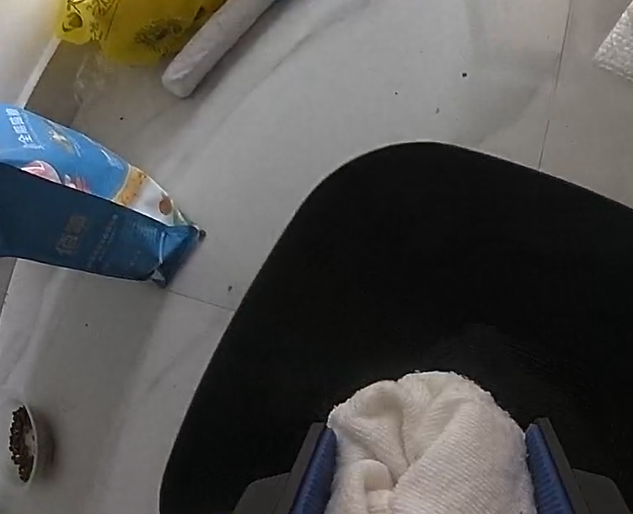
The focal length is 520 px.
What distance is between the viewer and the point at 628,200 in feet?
1.390

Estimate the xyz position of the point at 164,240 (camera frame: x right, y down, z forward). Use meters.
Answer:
(-0.171, -0.020, 0.564)

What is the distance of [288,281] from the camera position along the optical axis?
8.30 inches

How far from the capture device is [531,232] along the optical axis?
0.620 feet

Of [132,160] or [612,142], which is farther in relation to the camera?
[132,160]

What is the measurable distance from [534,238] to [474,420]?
0.364ft

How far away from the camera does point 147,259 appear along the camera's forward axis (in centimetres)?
54.6

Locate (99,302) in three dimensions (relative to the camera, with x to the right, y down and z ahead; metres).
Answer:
(-0.279, 0.051, 0.619)

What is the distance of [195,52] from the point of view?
0.638 metres

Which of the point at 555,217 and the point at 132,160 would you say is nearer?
the point at 555,217

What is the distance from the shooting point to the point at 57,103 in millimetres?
720

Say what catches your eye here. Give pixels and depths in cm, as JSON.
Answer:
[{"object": "blue printed pouch", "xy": [34, 185], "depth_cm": 38.8}, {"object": "glossy pale floor", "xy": [397, 50], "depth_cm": 57.2}]

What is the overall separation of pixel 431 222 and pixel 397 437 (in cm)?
11.5

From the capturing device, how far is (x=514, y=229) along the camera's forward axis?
0.192 meters

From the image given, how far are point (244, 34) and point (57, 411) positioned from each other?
1.820ft

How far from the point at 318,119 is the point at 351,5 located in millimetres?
180

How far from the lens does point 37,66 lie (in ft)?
2.229

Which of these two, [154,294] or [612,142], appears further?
[154,294]
